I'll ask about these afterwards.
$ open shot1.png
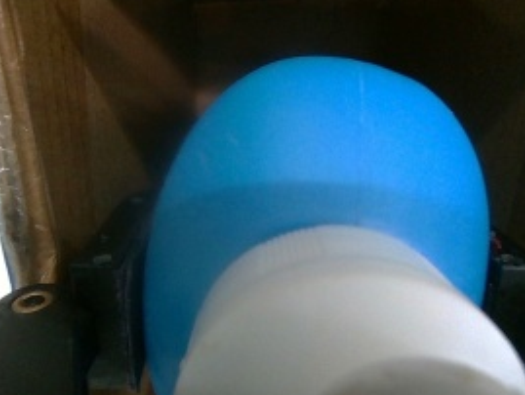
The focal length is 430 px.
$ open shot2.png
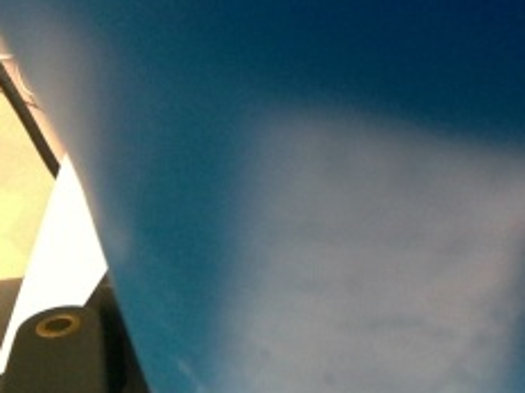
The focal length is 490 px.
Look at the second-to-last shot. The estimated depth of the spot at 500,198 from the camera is 10 cm.
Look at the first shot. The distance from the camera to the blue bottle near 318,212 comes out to 7 cm.
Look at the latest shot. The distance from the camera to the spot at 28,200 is 122 cm.
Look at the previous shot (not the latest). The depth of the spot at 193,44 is 20 cm.
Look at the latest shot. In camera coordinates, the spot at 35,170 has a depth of 128 cm.
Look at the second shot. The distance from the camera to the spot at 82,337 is 7 cm.
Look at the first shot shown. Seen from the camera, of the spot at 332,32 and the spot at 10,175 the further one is the spot at 332,32.
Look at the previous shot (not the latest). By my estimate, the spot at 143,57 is 12 cm from the camera.
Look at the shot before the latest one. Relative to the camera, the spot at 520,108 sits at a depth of 9 cm.
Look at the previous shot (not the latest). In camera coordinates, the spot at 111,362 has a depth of 7 cm.
